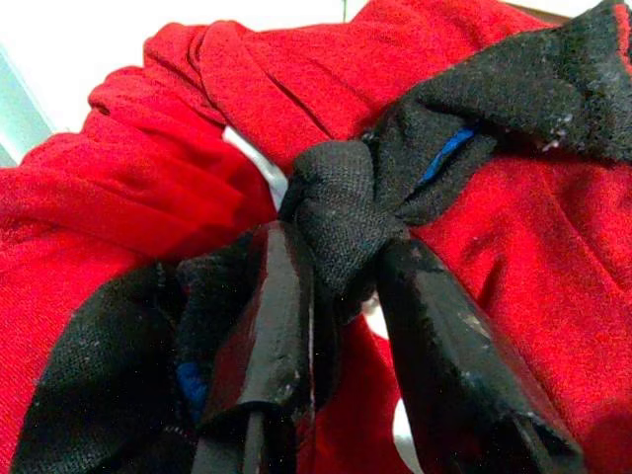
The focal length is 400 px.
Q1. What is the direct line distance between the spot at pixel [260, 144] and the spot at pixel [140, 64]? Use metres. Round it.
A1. 0.12m

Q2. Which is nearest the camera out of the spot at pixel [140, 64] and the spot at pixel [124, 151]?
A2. the spot at pixel [124, 151]

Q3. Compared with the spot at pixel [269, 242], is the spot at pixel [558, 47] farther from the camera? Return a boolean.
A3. true

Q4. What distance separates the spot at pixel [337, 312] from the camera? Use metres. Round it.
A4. 0.09m

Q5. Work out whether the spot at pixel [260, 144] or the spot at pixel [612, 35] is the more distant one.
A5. the spot at pixel [260, 144]

